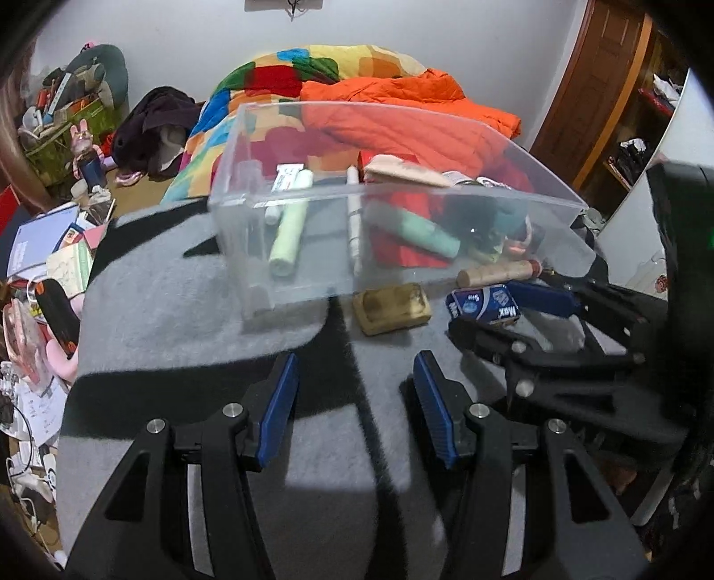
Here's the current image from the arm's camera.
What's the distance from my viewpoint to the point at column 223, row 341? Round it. 13 cm
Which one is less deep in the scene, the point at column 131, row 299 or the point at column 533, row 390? the point at column 533, row 390
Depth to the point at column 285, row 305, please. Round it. 15 cm
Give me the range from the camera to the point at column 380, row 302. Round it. 15 cm
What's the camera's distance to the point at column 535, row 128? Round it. 173 cm
